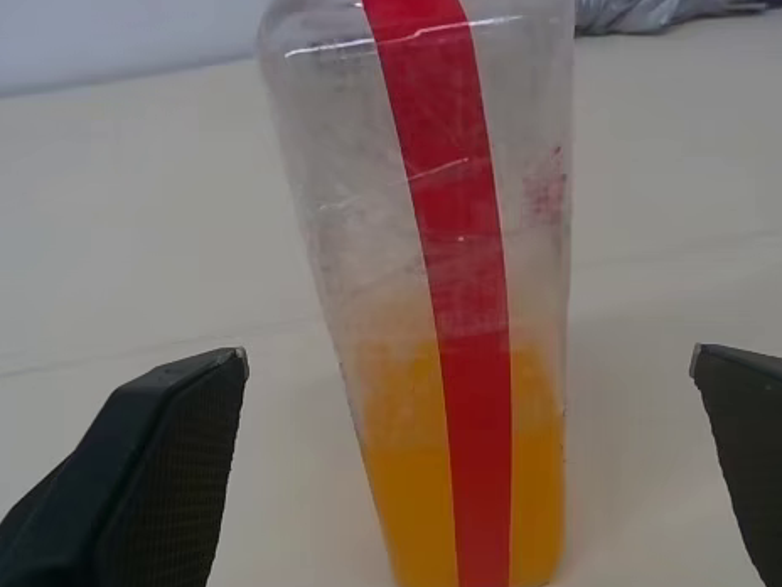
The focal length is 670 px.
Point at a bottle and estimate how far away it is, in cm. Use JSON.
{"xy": [417, 34], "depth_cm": 8.9}
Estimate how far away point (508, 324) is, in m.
0.11
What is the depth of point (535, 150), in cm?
9.7
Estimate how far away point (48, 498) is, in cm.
6.2
